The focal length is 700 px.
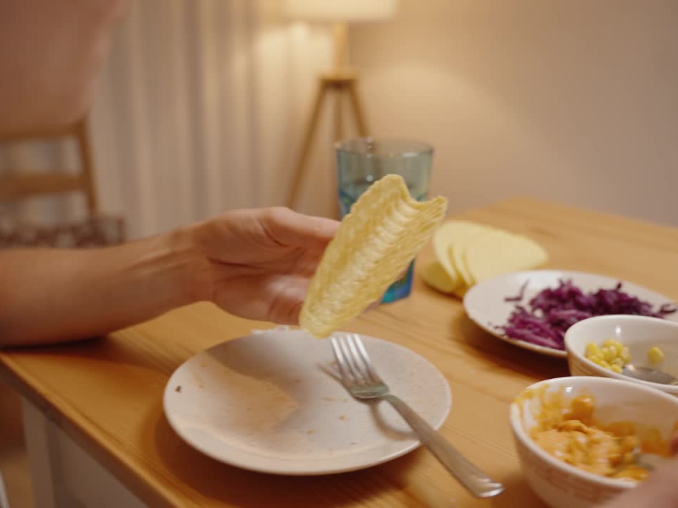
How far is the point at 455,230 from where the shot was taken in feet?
4.23

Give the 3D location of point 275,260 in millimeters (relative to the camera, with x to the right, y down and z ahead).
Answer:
(-83, 9, 926)

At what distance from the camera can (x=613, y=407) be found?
630 millimetres

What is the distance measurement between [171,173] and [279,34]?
2.94 ft

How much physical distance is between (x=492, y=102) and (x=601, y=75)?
0.57m

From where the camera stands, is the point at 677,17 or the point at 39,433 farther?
the point at 677,17

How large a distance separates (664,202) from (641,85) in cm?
51

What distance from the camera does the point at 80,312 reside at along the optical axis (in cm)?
91

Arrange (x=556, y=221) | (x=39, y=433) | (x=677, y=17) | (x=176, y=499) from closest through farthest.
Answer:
1. (x=176, y=499)
2. (x=39, y=433)
3. (x=556, y=221)
4. (x=677, y=17)

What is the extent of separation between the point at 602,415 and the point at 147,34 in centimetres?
285

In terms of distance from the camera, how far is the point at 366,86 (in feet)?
13.2

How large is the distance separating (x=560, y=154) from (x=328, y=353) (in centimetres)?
270

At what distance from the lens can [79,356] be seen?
90cm

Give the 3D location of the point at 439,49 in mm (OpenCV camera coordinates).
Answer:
(519, -1059, 3630)

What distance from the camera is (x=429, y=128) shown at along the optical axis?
3.80 m

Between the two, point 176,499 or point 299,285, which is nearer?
point 176,499

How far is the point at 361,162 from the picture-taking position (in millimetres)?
1036

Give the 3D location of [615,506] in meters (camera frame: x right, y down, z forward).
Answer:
(0.19, 0.18, 0.49)

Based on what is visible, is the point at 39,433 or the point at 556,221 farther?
the point at 556,221

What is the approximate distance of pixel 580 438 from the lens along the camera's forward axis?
1.97 feet

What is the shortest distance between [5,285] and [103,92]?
2174 mm

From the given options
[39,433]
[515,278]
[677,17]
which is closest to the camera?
[39,433]

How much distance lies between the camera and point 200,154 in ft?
11.2
